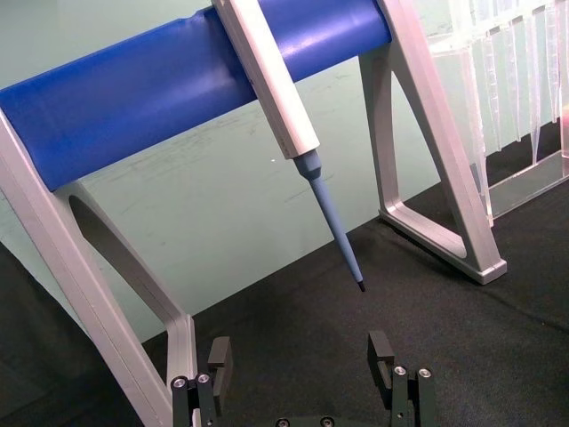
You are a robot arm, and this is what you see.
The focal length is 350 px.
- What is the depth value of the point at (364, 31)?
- ~247 mm
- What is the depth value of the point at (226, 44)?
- ~230 mm
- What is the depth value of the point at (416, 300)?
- ~301 mm
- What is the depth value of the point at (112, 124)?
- ~226 mm
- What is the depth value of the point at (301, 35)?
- ~239 mm
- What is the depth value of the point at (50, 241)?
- ~217 mm
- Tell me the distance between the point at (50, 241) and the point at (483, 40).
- ~393 mm
